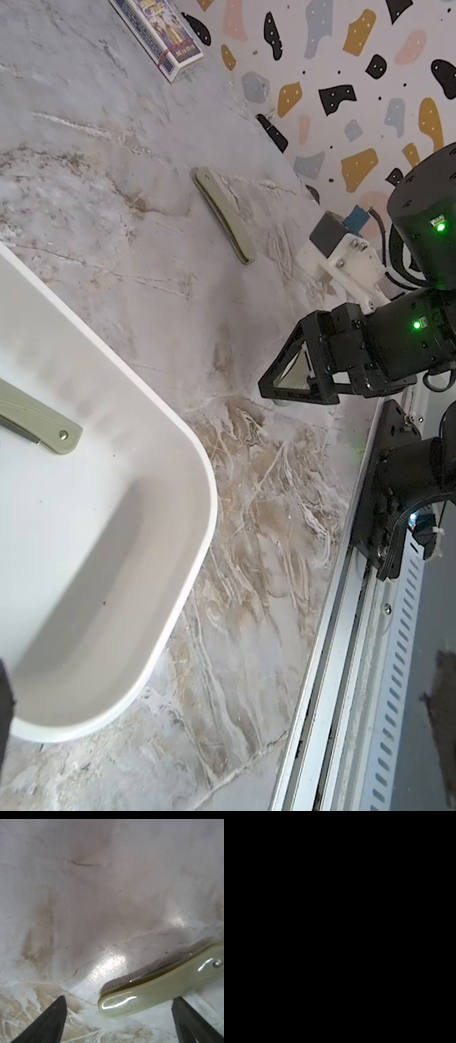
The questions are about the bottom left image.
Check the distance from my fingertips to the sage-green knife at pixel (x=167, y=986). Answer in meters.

0.036 m.

